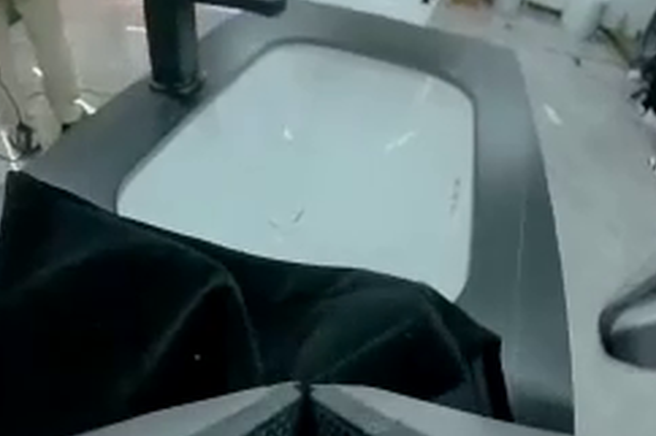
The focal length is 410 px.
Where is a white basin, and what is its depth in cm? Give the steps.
Position in the image: (337, 158)
Edges: (179, 125), (469, 191)
Size in the image = sqrt((469 - 179)^2 + (191 - 125)^2) = 297 px
Actual size ≈ 30.9 cm
Depth = focal length * actual size / size in the image = 410 * 30.9 / 297 = 42.7 cm
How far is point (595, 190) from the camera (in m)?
1.721
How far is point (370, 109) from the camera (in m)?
0.506
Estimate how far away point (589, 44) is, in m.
3.452
